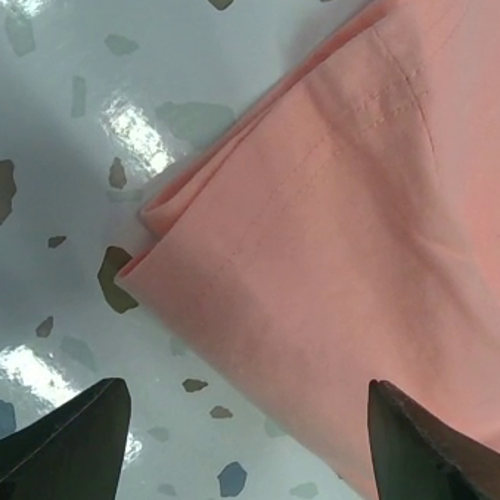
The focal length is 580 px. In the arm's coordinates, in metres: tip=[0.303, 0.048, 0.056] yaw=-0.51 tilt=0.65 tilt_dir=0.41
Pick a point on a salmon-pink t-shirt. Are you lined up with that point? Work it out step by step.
Salmon-pink t-shirt: pixel (477, 210)
Spot straight below the gripper: (193, 328)
Error right in the picture ≈ 0.119 m
Error up in the picture ≈ 0.029 m
Picture right, in the arm's axes = (cos(yaw), sin(yaw)) = (cos(-0.51), sin(-0.51)) = (0.873, -0.488)
Picture up, in the arm's axes = (-sin(yaw), cos(yaw)) = (0.488, 0.873)
Move = error right × picture right + error up × picture up = 0.119 × (0.873, -0.488) + 0.029 × (0.488, 0.873) = (0.118, -0.033) m
New position = tip + move = (0.303, 0.048) + (0.118, -0.033) = (0.421, 0.015) m
Length of the move = √(0.118² + (-0.033)²) = 0.123 m
Lined up (within 0.02 m)? 0.123 ≥ 0.02, so no
